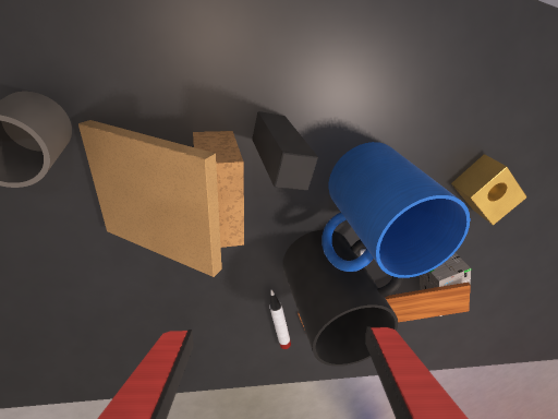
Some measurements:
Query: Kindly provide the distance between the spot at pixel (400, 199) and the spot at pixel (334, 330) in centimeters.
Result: 18.2 centimetres
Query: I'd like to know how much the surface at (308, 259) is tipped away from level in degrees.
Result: 90 deg
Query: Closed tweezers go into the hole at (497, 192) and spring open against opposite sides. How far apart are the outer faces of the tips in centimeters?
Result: 2.4 centimetres
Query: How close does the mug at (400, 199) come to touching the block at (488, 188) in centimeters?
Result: 7.2 centimetres
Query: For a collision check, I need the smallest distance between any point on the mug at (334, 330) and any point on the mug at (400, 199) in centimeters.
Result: 0.7 centimetres
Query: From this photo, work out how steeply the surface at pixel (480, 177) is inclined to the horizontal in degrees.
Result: 90 deg
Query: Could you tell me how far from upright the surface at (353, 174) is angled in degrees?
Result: 0 deg
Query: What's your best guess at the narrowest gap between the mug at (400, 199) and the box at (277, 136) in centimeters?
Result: 6.7 centimetres
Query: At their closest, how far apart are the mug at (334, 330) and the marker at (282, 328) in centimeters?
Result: 2.3 centimetres
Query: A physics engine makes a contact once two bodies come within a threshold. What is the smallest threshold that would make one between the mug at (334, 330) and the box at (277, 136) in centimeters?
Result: 11.7 centimetres
